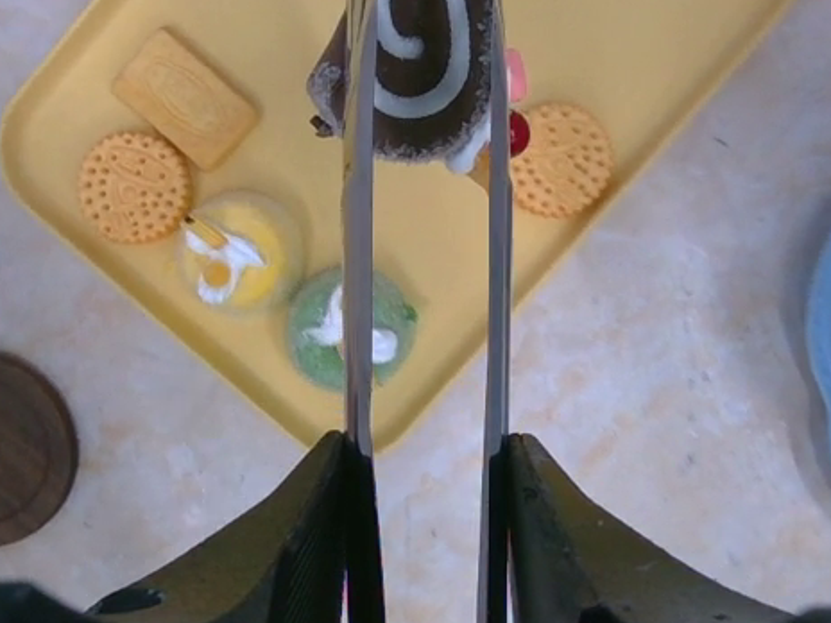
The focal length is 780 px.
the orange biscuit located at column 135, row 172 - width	49 mm
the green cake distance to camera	314 mm
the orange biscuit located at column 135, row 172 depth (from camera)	328 mm
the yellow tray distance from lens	333 mm
